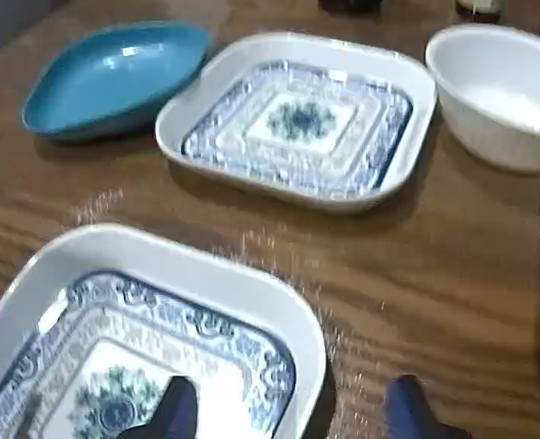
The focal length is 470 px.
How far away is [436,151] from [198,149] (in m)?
0.141

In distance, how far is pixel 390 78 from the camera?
0.306 meters

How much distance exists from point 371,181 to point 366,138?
3.7cm

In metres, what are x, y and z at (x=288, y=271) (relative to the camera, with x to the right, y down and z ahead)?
(0.008, 0.024, 0.217)

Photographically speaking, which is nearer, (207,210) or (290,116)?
(207,210)

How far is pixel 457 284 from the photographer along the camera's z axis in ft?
0.671

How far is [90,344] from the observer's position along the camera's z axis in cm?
19.5

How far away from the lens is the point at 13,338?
0.637 feet

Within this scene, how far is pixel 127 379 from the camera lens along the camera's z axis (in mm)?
183

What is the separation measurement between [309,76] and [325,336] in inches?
7.70

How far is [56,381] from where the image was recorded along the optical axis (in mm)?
183

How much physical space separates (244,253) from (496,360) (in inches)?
4.96

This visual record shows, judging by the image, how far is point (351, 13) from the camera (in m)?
0.392

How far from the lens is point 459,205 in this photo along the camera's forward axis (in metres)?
0.236

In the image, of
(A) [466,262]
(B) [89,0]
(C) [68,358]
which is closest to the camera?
(C) [68,358]

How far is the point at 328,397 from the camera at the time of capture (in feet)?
0.573

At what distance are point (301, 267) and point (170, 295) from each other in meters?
0.062

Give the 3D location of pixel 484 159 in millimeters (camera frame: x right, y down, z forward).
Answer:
(127, -38, 260)

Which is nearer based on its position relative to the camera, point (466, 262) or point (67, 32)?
point (466, 262)

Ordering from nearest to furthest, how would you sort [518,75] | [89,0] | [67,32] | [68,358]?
[68,358] → [518,75] → [67,32] → [89,0]

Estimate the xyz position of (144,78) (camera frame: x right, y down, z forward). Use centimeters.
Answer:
(-9.5, -10.7, 33.8)

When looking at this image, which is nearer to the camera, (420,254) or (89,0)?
(420,254)

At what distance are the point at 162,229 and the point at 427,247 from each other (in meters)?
0.134
